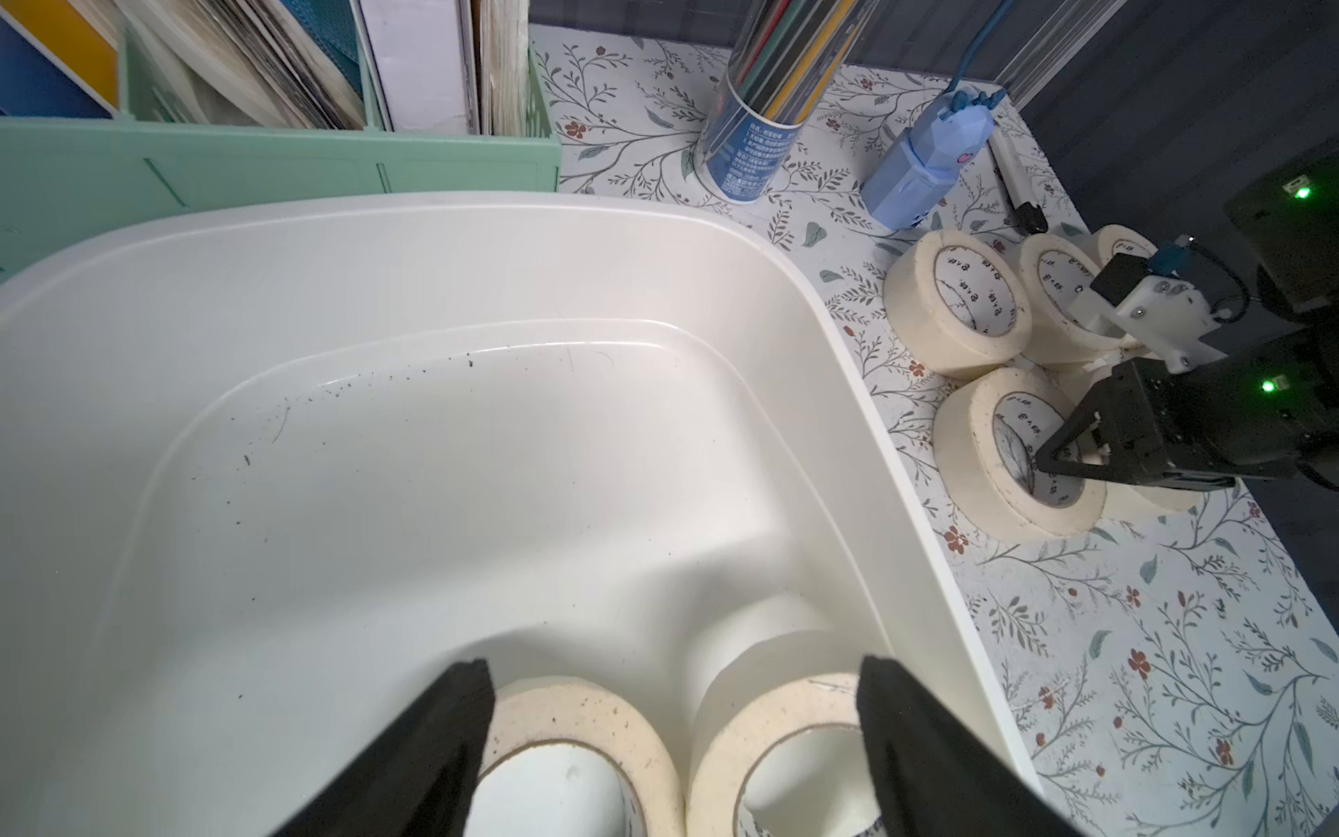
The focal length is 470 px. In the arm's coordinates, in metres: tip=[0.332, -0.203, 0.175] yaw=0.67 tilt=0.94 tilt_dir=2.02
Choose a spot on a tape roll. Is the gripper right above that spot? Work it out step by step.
Tape roll: pixel (955, 318)
Spot straight below the gripper: (577, 664)
Error right in the picture ≈ 0.263 m
Error up in the picture ≈ 0.221 m
Picture right, in the arm's axes = (cos(yaw), sin(yaw)) = (cos(0.67), sin(0.67)) = (0.784, 0.621)
Picture up, in the arm's axes = (-sin(yaw), cos(yaw)) = (-0.621, 0.784)
Move = error right · picture right + error up · picture up = 0.263 · (0.784, 0.621) + 0.221 · (-0.621, 0.784) = (0.069, 0.337) m
Goal = tip + move = (0.332, -0.203) + (0.069, 0.337) = (0.401, 0.134) m
Length of the move = √(0.069² + 0.337²) = 0.344 m
Lined up (within 0.02 m)? 0.344 ≥ 0.02, so no
